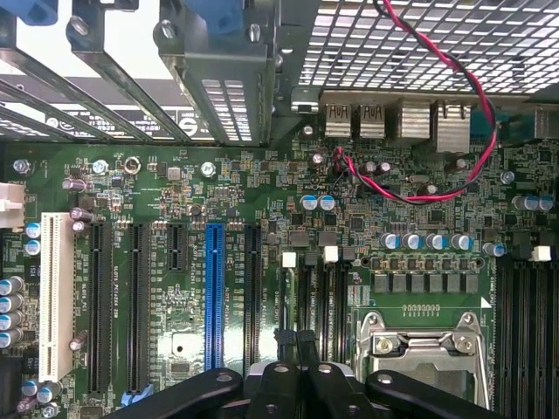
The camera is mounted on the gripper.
Estimate depth: the surface at <92, 81>.
104mm
the camera and the surface at <169, 400> more than 47mm apart? Return a boolean.
true
Say the depth of the surface at <548, 282>.
199mm
please estimate depth for the surface at <146, 213>
191mm
what depth is the surface at <346, 18> at
102mm
What's the distance to the surface at <172, 159> from the camera position?
192mm
